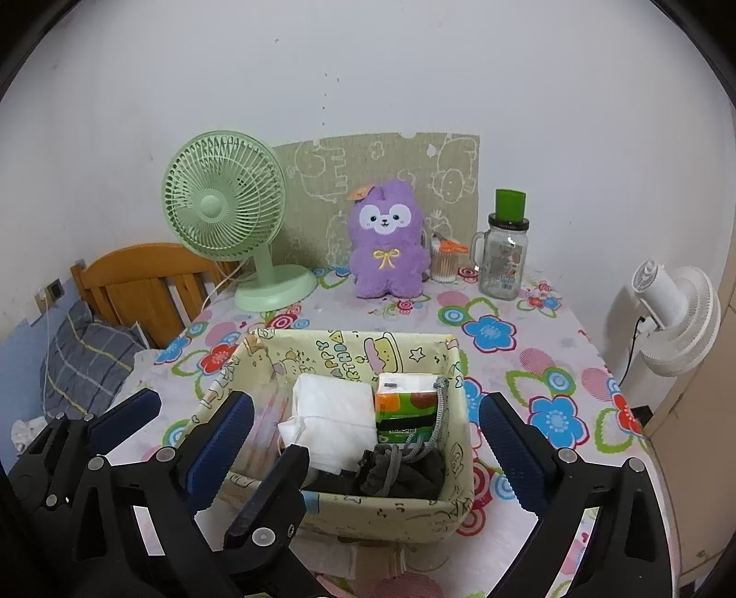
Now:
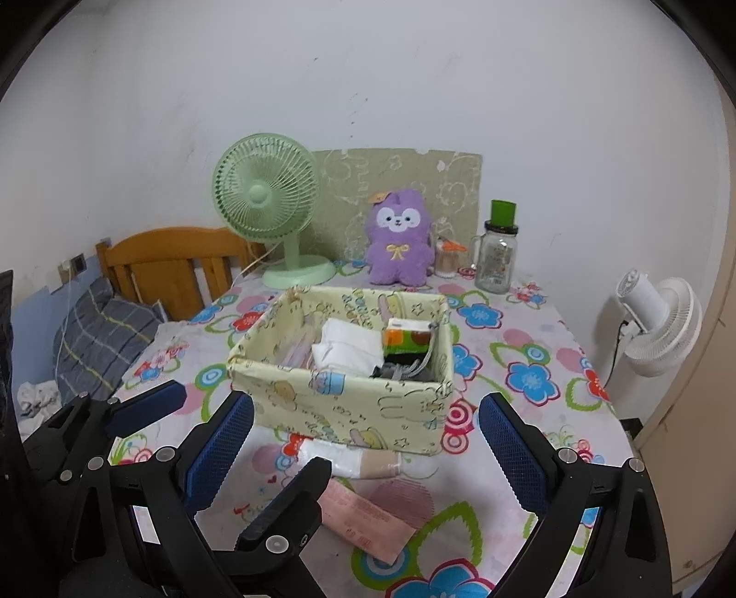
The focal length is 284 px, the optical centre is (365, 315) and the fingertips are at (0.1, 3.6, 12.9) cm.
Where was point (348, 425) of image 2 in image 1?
[335, 528]
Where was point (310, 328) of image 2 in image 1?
[281, 380]
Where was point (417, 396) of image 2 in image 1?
[422, 520]
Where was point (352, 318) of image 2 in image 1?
[332, 367]
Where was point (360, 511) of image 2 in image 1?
out of view
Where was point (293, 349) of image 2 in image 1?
[259, 419]
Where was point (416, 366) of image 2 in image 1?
[421, 449]
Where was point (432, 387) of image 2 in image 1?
[443, 510]
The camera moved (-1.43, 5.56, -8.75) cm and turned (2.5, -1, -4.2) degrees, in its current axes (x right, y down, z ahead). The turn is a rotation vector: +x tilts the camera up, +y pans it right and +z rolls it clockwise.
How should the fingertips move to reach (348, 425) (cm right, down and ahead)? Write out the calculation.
Same point in image 1: (335, 528)
Lens distortion: too large to triangulate
Estimated depth ≈ 23.7 cm
Right of the camera ≈ -1.5 cm
Down from the camera ≈ 9.7 cm
From the fingertips = (right, down, depth) − fingertips = (-1.5, 9.7, 23.7) − (0.1, 3.6, 12.9) = (-1.6, 6.1, 10.8) cm
Would the fingertips close on that exact spot? no
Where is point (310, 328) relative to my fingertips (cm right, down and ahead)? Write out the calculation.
Same point in image 1: (281, 380)
Lens distortion: small
Without the rotation = (281, 380) rotated by (-2.5, 1, 4.2) degrees = (281, 387)
Shift in y = 387 − 328 = 59 px
Pixels from centre = 387 − 315 = 72 px
Depth = (focal length × move down − pixels from centre × move ahead) ÷ shift = (284 × 5.56 − 72 × (-8.75)) ÷ 59 = (1579.04 − (-630)) ÷ 59 = 2209.04 ÷ 59 = 37.4 cm
Right of the camera = (x − centre x) × depth ÷ focal length = (310 − 365) × 37.4 ÷ 284 = -7.2 cm
Down from the camera = (y − centre y) × depth ÷ focal length = (328 − 315) × 37.4 ÷ 284 = 1.7 cm
From the fingertips = (right, down, depth) − fingertips = (-7.2, 1.7, 37.4) − (0.1, 3.6, 12.9) = (-7.3, -1.9, 24.5) cm
Would the fingertips close on that exact spot? no
